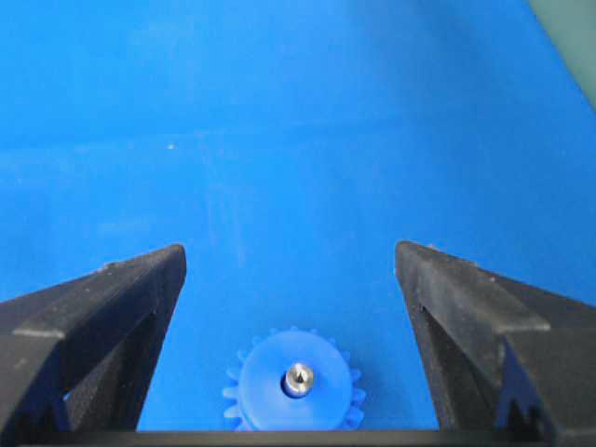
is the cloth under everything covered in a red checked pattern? no, it's plain blue
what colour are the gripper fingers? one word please black
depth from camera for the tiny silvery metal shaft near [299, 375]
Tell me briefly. 25.4 cm.
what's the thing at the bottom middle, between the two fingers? a toothed gear-like wheel
